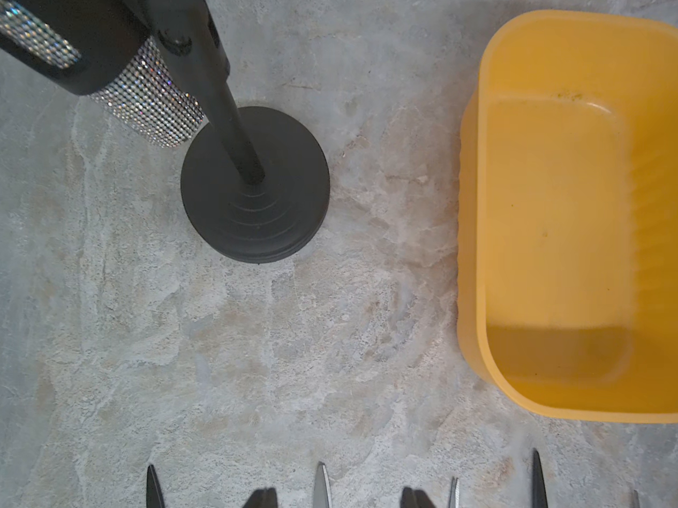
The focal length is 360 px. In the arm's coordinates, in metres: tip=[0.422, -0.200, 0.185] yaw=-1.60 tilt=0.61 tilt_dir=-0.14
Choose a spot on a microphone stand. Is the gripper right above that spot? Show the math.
Microphone stand: at (254, 172)
Spot straight below the gripper: (330, 398)
Gap right in the image ≈ -0.052 m
Gap up in the image ≈ 0.143 m
Image right, in the arm's axes = (cos(yaw), sin(yaw)) = (cos(-1.60), sin(-1.60)) = (-0.029, -1.000)
Image up, in the arm's axes = (-sin(yaw), cos(yaw)) = (1.000, -0.029)
Move = gap right · image right + gap up · image up = -0.052 · (-0.029, -1.000) + 0.143 · (1.000, -0.029) = (0.145, 0.048) m
Target = tip + move = (0.422, -0.200) + (0.145, 0.048) = (0.567, -0.152) m
Distance to move = √(0.145² + 0.048²) = 0.153 m
Lined up (within 0.02 m)? 0.153 ≥ 0.02, so no
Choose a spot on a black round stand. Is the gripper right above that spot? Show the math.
Black round stand: at (261, 221)
Spot straight below the gripper: (330, 398)
Gap right in the image ≈ -0.049 m
Gap up in the image ≈ 0.117 m
Image right, in the arm's axes = (cos(yaw), sin(yaw)) = (cos(-1.60), sin(-1.60)) = (-0.029, -1.000)
Image up, in the arm's axes = (-sin(yaw), cos(yaw)) = (1.000, -0.029)
Move = gap right · image right + gap up · image up = -0.049 · (-0.029, -1.000) + 0.117 · (1.000, -0.029) = (0.118, 0.046) m
Target = tip + move = (0.422, -0.200) + (0.118, 0.046) = (0.540, -0.154) m
Distance to move = √(0.118² + 0.046²) = 0.127 m
Lined up (within 0.02 m)? 0.127 ≥ 0.02, so no
